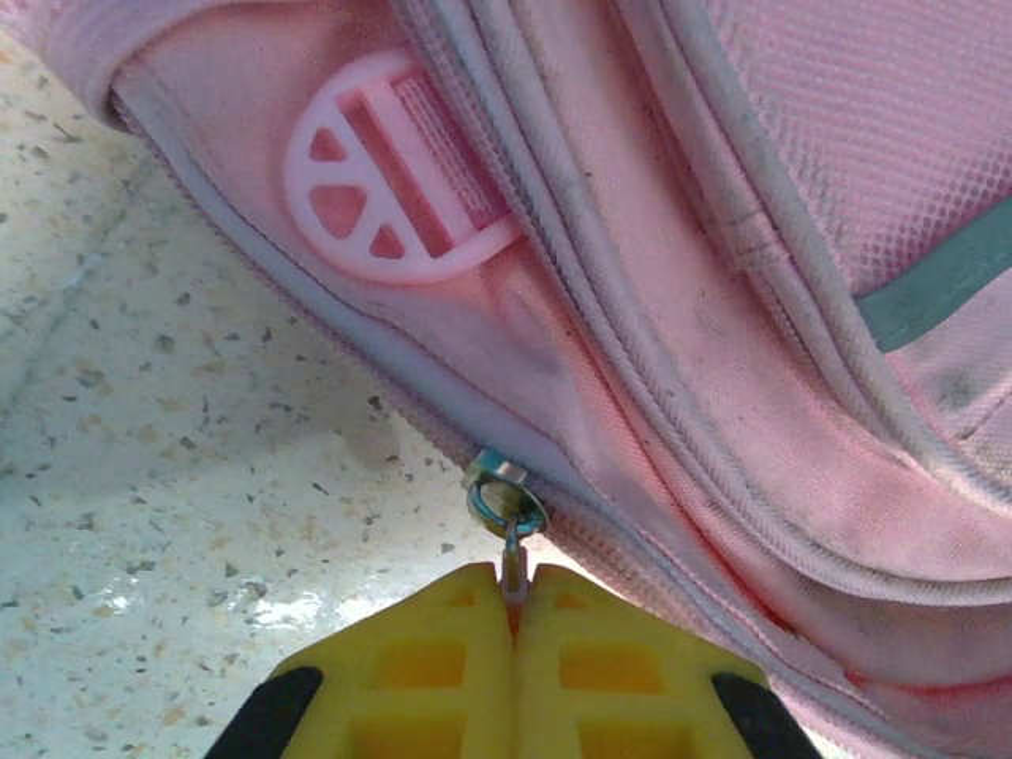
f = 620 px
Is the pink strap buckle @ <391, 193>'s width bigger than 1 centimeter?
Yes.

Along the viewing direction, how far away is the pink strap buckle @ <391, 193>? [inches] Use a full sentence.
The camera sees the pink strap buckle @ <391, 193> at a depth of 3.0 inches.

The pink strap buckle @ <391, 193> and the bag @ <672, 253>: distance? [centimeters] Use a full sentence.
The estimated distance from the bag @ <672, 253> to the pink strap buckle @ <391, 193> is 3.8 centimeters.

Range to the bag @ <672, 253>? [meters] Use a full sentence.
Measured from the camera, the bag @ <672, 253> is 0.083 meters away.

